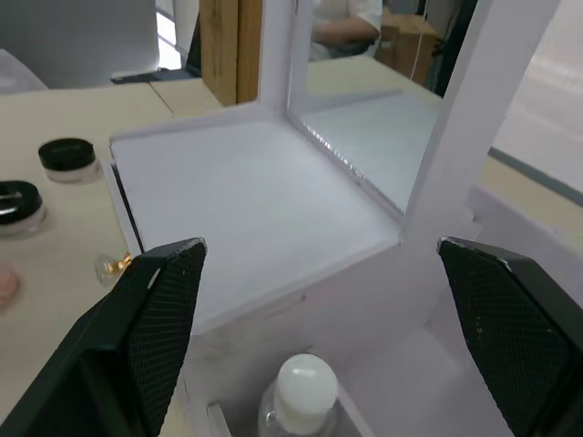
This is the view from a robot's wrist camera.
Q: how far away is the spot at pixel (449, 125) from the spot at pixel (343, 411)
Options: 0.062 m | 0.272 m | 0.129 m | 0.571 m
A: 0.129 m
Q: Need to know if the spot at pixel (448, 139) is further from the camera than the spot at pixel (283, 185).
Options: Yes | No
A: No
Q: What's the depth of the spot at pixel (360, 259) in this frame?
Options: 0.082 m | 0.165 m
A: 0.165 m
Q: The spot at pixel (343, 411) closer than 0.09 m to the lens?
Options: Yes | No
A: No
